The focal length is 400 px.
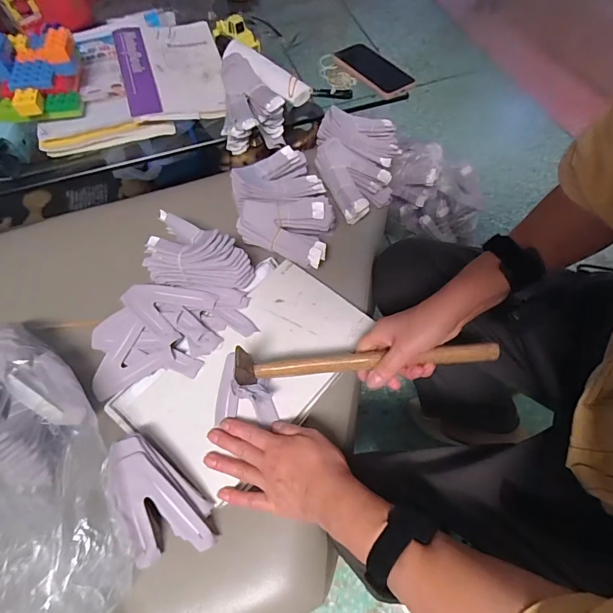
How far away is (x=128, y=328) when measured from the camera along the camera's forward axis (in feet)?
1.733

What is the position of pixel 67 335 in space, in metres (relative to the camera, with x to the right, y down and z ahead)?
(-0.321, 0.040, 0.544)

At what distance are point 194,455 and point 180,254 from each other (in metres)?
0.248

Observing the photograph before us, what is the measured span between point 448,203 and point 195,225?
633 millimetres

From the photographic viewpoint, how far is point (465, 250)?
540 millimetres

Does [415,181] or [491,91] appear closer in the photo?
[415,181]

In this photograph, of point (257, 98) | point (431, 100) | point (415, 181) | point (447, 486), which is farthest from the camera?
point (431, 100)

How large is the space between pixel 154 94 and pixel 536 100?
137.2 cm

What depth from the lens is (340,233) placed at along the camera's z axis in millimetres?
603

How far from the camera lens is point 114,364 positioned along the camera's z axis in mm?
513

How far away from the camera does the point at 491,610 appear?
9.23 inches

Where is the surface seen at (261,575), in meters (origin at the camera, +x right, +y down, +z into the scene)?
(-0.048, 0.288, 0.417)

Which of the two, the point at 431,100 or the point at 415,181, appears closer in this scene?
the point at 415,181

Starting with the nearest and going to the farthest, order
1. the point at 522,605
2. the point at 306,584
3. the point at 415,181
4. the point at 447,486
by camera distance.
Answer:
the point at 522,605
the point at 447,486
the point at 306,584
the point at 415,181

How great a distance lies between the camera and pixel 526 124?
131.2 cm

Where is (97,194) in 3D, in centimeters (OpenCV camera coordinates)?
(-59.4, -31.9, 115.6)

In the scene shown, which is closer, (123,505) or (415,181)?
(123,505)

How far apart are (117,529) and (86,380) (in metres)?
0.197

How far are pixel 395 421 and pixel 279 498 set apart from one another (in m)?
0.436

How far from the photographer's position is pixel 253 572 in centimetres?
41.8

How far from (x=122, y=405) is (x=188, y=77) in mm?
568

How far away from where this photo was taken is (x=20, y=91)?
61.0 cm

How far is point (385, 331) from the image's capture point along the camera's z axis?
42.3 cm
